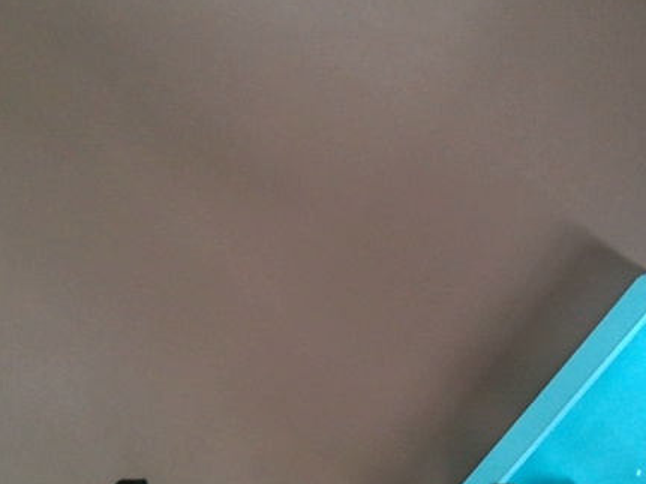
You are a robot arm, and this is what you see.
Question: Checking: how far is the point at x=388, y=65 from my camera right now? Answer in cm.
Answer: Approximately 49.5 cm.

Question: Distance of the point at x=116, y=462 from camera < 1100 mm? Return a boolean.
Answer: True

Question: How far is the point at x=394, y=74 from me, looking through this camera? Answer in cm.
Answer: 49.5 cm, roughly.

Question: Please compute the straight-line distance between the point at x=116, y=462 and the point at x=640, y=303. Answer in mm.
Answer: My estimate is 543 mm.

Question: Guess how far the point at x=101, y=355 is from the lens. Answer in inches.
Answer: Somewhere near 24.1 in.

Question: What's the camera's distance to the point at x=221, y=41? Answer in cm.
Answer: The point at x=221, y=41 sits about 53.1 cm away.

